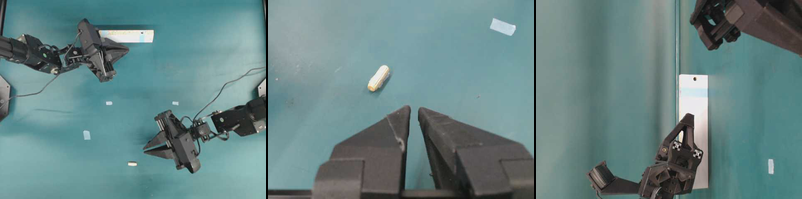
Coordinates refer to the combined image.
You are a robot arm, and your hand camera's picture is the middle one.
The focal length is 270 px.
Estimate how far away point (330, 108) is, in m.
0.207
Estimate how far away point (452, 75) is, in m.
0.244
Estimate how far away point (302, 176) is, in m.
0.178
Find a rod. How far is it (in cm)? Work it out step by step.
Pixel: (378, 78)
Opposite edges: (369, 90), (387, 66)
Span in pixels = √((387 − 369)² + (90 − 66)²) = 30 px
True span ≈ 2.5 cm
Distance = focal length × true span / span in pixels = 270 × 2.5 / 30 = 22.5 cm
